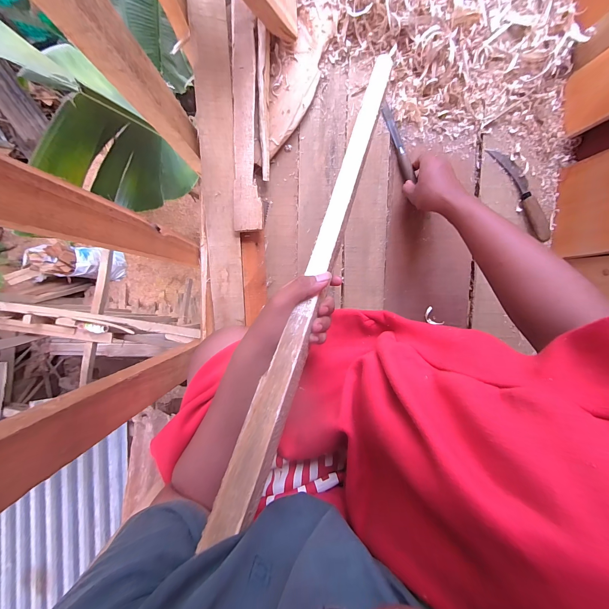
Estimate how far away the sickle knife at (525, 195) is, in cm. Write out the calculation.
Edges: (495, 149), (547, 242)
Physical span across the line of sight: about 20.7 cm
Span in the image = sqrt((547 - 495)^2 + (242 - 149)^2) = 107 px
Focal length: about 270 px
Distance = focal length * physical span / span in the image = 270 * 20.7 / 107 = 52.2 cm
